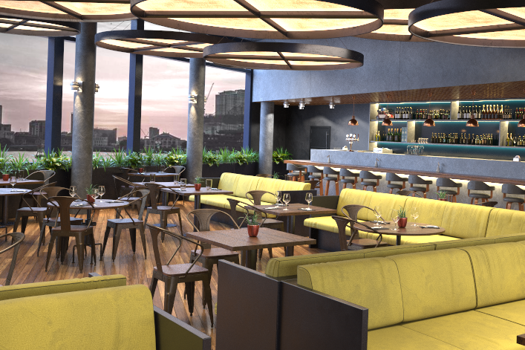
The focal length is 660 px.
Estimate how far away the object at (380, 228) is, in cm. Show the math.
Edges: (368, 227), (388, 229)
Actual size ~ 21.4 cm
Size in the image = sqrt((388 - 368)**2 + (229 - 227)**2) = 20 px
Distance from the camera = focal length * actual size / size in the image = 660 * 21.4 / 20 = 706.2 cm
